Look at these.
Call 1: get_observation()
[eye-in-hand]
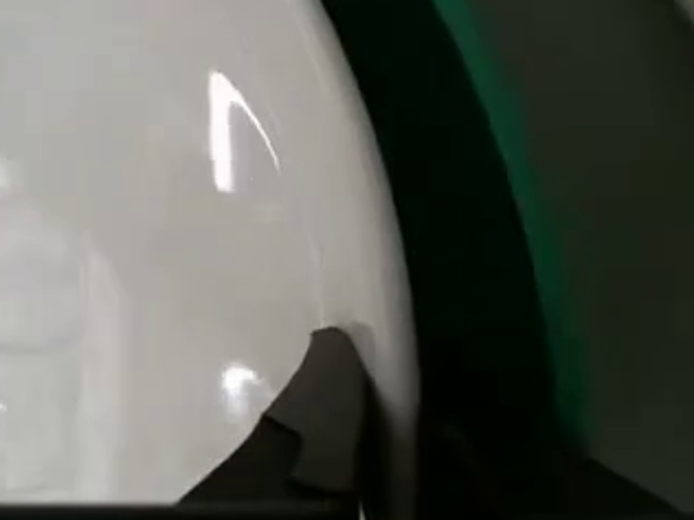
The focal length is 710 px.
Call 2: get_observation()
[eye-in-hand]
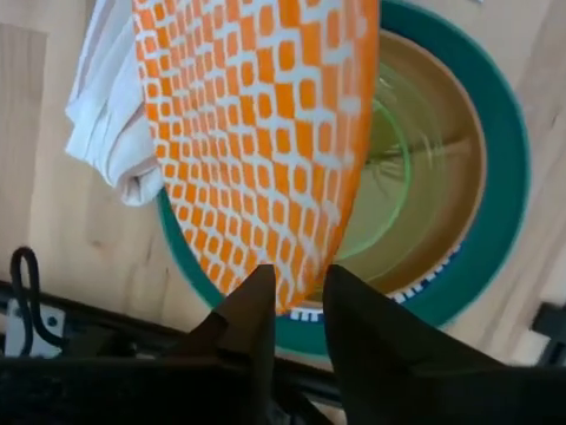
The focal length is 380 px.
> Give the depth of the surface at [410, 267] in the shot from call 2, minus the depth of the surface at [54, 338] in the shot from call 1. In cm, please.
10.5 cm
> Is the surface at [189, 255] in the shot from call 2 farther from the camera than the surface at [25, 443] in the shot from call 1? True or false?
true
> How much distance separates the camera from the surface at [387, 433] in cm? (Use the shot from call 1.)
about 8.6 cm
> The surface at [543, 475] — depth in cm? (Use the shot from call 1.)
about 6.5 cm
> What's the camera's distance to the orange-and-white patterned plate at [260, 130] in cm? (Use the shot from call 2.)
about 13.6 cm
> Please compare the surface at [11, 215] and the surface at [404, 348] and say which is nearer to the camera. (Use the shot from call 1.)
the surface at [404, 348]
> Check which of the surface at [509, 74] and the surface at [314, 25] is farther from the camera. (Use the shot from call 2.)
the surface at [509, 74]
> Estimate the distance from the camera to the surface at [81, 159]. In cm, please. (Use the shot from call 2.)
about 30.4 cm
